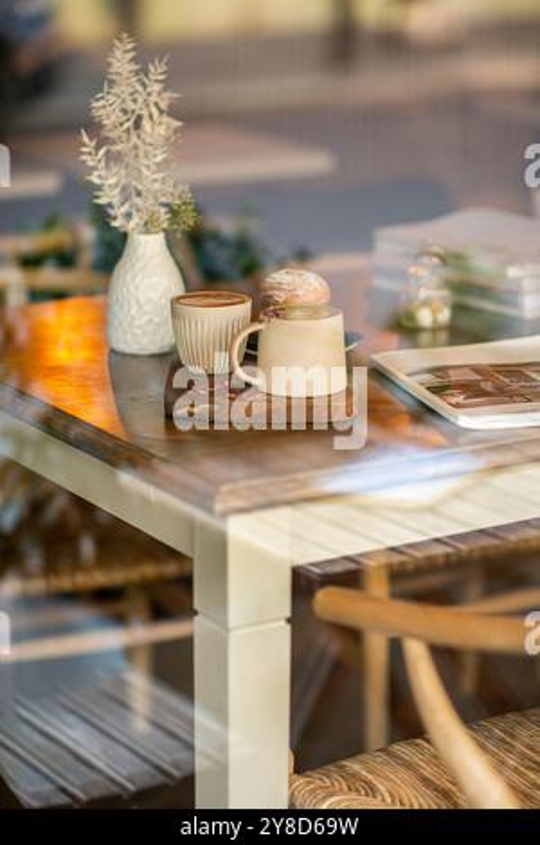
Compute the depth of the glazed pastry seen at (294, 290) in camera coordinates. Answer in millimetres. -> Maybe 2776 millimetres.
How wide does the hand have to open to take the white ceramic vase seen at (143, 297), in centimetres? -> Around 8.1 centimetres across.
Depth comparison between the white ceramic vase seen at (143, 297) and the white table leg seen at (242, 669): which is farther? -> The white ceramic vase.
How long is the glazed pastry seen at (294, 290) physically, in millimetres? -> Probably 73 millimetres.
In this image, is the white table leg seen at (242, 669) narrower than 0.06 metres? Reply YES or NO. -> NO.
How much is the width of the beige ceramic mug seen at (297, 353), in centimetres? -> I'd put it at 11.7 centimetres.
